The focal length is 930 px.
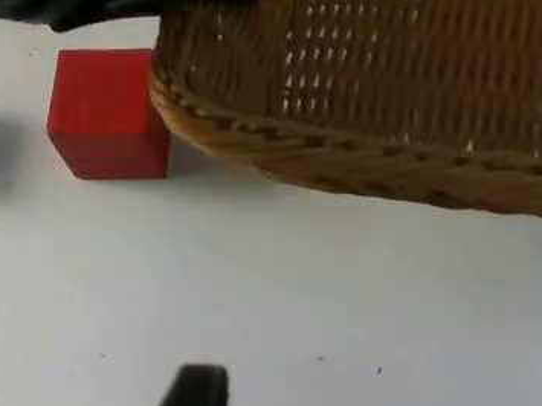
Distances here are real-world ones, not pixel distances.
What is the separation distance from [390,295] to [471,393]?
0.058 m

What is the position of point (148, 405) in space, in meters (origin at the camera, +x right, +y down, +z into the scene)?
(-0.057, 0.095, 0.437)

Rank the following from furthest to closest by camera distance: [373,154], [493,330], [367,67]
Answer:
[493,330] > [367,67] > [373,154]

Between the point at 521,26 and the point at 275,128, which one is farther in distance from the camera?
the point at 521,26

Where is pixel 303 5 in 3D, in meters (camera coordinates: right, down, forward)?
(0.014, -0.087, 0.409)

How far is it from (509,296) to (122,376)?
7.34 inches

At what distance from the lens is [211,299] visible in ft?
1.497

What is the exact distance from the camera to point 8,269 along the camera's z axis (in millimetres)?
475

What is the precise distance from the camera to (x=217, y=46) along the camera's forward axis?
1.136 ft

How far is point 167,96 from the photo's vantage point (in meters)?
0.310

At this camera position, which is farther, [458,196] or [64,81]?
[64,81]

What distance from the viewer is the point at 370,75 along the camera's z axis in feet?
1.280

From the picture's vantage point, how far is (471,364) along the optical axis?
0.429 meters

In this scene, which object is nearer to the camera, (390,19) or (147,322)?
(390,19)

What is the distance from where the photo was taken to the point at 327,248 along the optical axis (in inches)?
18.17

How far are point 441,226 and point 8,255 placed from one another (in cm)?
22.1

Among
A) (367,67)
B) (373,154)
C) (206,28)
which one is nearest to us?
(373,154)

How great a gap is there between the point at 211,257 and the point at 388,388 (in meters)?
0.108

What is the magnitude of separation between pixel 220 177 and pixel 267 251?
0.162ft

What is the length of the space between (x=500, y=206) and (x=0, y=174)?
0.297 meters

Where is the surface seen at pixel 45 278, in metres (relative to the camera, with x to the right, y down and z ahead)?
(-0.114, 0.038, 0.471)

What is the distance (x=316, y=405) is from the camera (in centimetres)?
42.9

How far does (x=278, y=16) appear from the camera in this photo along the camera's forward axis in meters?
0.396
